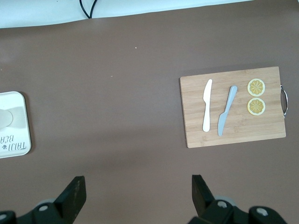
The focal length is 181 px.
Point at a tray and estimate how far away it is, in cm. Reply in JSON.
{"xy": [16, 137], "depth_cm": 61.7}
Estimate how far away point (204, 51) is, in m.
0.610
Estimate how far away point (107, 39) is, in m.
0.616
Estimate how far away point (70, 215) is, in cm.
12.0
